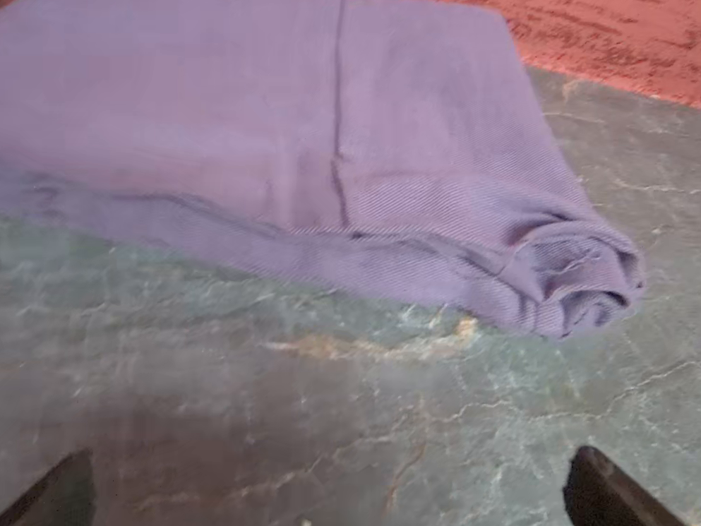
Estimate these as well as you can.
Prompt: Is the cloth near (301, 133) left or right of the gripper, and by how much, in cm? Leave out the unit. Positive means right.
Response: -1.7

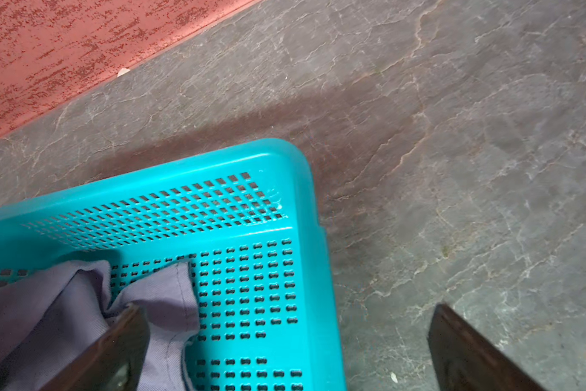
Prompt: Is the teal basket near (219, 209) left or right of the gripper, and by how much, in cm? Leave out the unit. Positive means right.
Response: -6.2

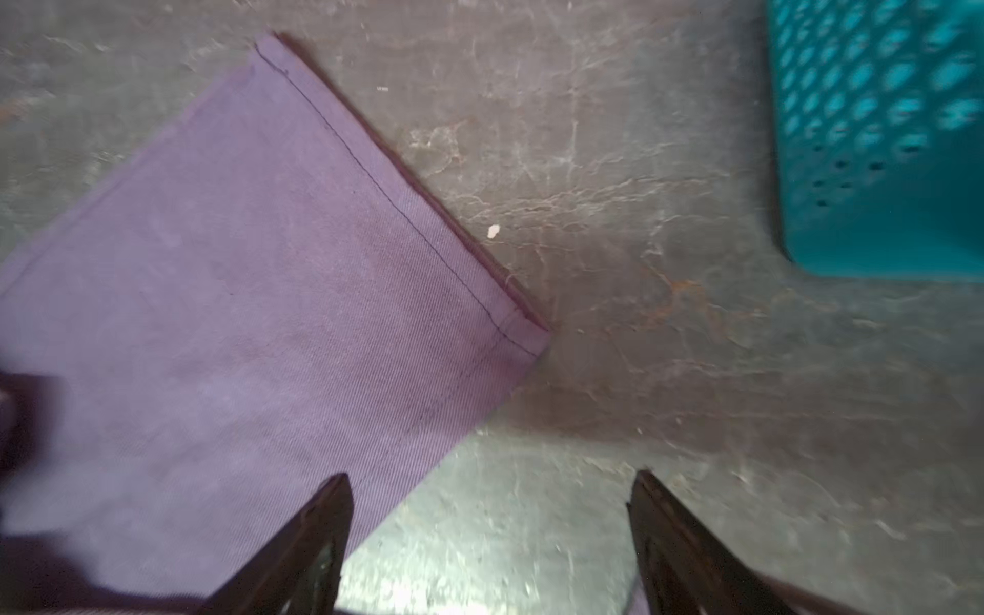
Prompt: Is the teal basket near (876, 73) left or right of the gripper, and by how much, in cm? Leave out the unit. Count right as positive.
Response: 13.0

